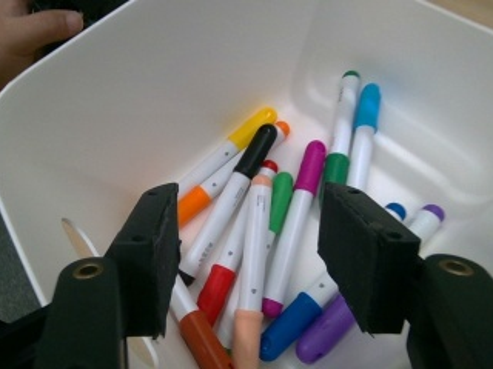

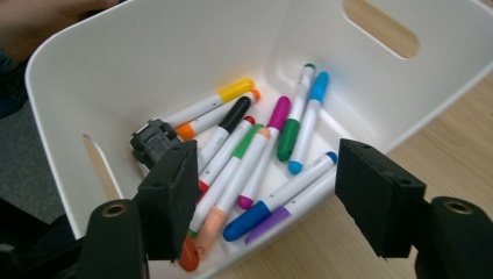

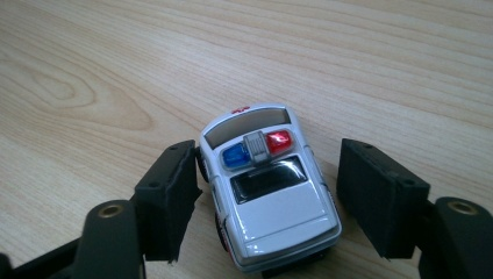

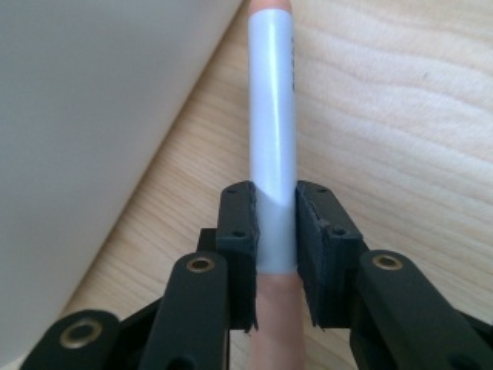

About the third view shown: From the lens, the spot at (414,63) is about 125 mm away.
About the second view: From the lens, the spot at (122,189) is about 188 mm away.
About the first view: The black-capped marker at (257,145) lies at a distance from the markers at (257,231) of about 66 mm.
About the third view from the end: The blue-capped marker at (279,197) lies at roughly 237 mm from the camera.
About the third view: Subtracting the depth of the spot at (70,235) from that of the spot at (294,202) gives -37 mm.
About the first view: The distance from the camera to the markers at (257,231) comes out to 225 mm.
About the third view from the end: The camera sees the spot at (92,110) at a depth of 202 mm.
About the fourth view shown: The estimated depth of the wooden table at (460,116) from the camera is 128 mm.
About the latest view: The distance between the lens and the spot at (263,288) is 92 mm.
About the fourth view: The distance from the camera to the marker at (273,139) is 96 mm.
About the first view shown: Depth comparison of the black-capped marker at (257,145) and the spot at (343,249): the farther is the black-capped marker at (257,145).
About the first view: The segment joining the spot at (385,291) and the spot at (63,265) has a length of 114 mm.
